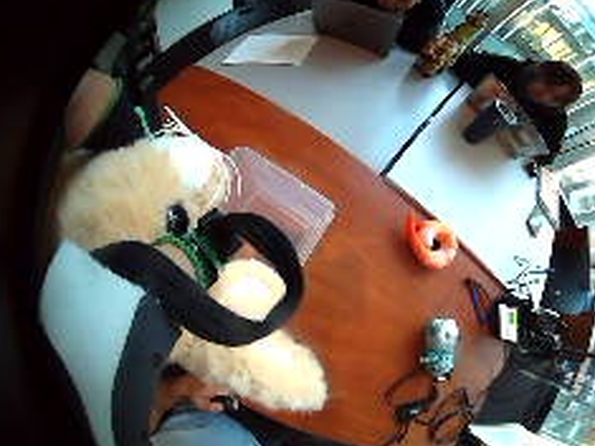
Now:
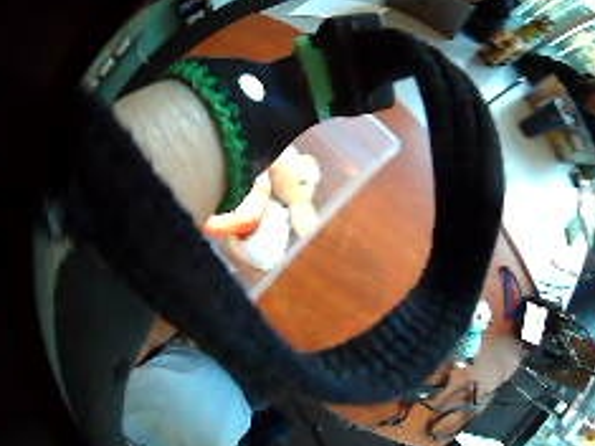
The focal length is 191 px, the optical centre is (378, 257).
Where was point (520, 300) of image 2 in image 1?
[490, 304]
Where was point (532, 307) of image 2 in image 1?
[504, 308]
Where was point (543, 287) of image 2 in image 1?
[512, 286]
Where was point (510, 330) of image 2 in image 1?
[488, 332]
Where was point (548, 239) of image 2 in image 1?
[509, 239]
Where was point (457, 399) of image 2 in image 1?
[449, 406]
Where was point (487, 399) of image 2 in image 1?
[480, 398]
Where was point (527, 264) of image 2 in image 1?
[492, 270]
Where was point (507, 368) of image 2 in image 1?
[494, 366]
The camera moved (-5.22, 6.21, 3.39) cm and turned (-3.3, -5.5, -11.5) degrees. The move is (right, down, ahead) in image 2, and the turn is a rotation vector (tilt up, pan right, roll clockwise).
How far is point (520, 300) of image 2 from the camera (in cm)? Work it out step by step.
Same point in image 1: (490, 304)
Lens distortion: too large to triangulate
Estimated depth ≈ 48.0 cm
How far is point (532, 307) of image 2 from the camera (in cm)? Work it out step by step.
Same point in image 1: (504, 308)
Lens distortion: too large to triangulate
Estimated depth ≈ 44.5 cm
